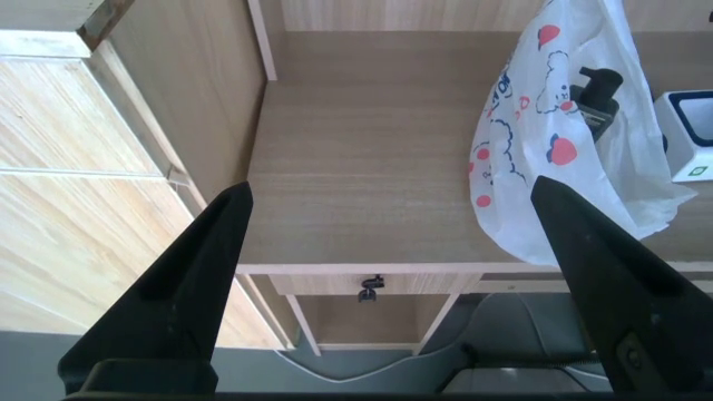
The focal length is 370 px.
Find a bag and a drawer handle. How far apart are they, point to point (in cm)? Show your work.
Bag: pixel (533, 140), depth: about 37.8 cm
Drawer handle: pixel (372, 283), depth: about 47.5 cm
Difference across the image: about 22.9 cm
Depth difference = 47.5 - 37.8 = 9.7 cm
Straight-line distance = sqrt(difference across the image^2 + depth difference^2) = sqrt(22.9^2 + 9.7^2) = 24.9 cm
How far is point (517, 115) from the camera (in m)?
0.405
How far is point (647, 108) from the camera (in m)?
0.469
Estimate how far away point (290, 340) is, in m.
0.977
